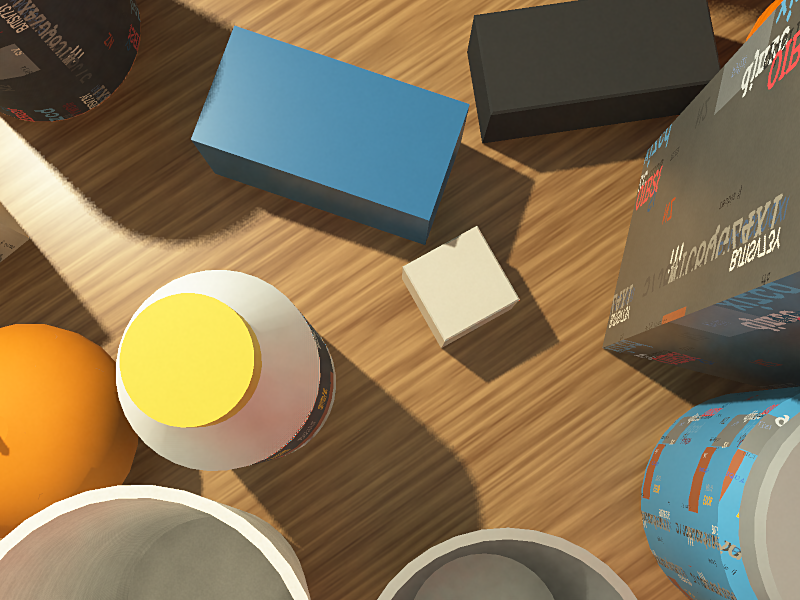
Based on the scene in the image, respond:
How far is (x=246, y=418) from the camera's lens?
0.245 meters

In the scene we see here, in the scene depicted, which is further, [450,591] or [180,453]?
[450,591]

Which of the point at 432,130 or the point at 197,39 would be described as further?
the point at 197,39

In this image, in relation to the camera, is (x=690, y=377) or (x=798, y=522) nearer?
(x=798, y=522)

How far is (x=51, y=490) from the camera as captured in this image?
0.954 ft

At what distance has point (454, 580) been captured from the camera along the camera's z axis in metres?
0.336

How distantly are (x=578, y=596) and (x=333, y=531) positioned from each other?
85mm

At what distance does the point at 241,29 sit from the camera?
1.048 ft

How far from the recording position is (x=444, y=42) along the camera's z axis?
0.363m

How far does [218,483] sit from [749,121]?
0.207 m

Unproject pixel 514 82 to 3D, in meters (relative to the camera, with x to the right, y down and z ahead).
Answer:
(0.037, -0.070, 0.326)

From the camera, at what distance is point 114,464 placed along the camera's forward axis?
30.4 cm

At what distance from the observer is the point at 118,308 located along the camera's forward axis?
35.1cm

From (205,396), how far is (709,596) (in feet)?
0.512

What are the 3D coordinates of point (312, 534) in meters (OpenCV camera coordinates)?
(-0.029, 0.079, 0.342)

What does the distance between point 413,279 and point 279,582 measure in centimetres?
11.0

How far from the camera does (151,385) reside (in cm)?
22.6

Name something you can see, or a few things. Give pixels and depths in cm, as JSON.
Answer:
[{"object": "bottle", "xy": [223, 372], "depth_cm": 22.6}, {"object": "cube", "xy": [459, 286], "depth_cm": 32.5}]
